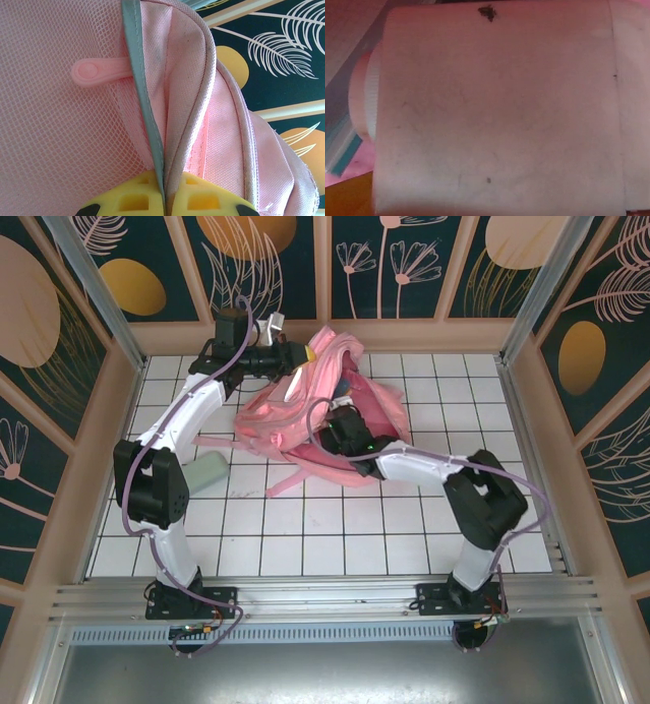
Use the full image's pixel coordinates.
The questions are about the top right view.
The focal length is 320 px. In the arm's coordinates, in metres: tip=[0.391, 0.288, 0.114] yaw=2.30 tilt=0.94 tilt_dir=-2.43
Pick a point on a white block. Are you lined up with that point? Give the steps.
White block: at (508, 122)
Going straight down, the gripper lands at: (530, 178)
Offset right in the picture ~ -0.005 m
Offset up in the picture ~ 0.006 m
Picture right, in the arm's axes = (cos(yaw), sin(yaw)) = (cos(2.30), sin(2.30)) = (-0.666, 0.746)
Picture up, in the arm's axes = (-sin(yaw), cos(yaw)) = (-0.746, -0.666)
Move = offset right * picture right + offset up * picture up = -0.005 * (-0.666, 0.746) + 0.006 * (-0.746, -0.666) = (-0.001, -0.008) m
New position = tip + move = (0.391, 0.288) + (-0.001, -0.008) = (0.390, 0.280) m
Distance to move = sqrt((-0.001)**2 + (-0.008)**2) = 0.008 m
Lined up (within 0.02 m)? 0.008 < 0.02, so yes
